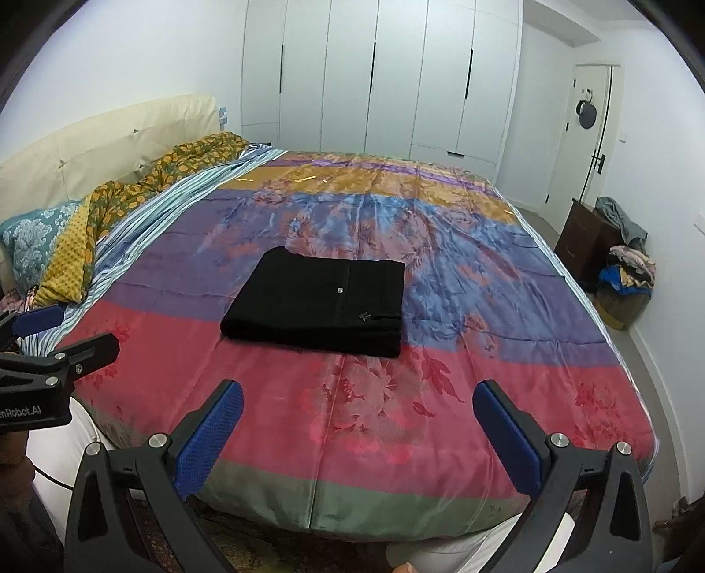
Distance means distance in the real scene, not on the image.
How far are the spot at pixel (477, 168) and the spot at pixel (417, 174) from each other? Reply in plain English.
The actual distance between the spot at pixel (477, 168) and the spot at pixel (417, 174) is close to 1.2 m.
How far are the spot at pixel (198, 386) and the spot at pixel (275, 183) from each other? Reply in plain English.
The actual distance between the spot at pixel (198, 386) and the spot at pixel (275, 183) is close to 0.9 m.
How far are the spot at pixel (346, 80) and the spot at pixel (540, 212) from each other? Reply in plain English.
The actual distance between the spot at pixel (346, 80) and the spot at pixel (540, 212) is close to 2.5 m.
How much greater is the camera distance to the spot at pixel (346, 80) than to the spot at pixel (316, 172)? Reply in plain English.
Measured from the camera, the spot at pixel (346, 80) sits behind the spot at pixel (316, 172) by 0.5 m.
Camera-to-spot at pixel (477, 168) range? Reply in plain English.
Relative to the camera, the spot at pixel (477, 168) sits at a depth of 2.0 m.
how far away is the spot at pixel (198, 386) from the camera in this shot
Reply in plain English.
The z-distance from the camera to the spot at pixel (198, 386) is 0.3 m.
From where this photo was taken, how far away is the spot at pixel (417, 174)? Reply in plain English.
The scene depth at the spot at pixel (417, 174) is 1.2 m.
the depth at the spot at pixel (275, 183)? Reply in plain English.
The distance between the lens and the spot at pixel (275, 183) is 1.0 m.
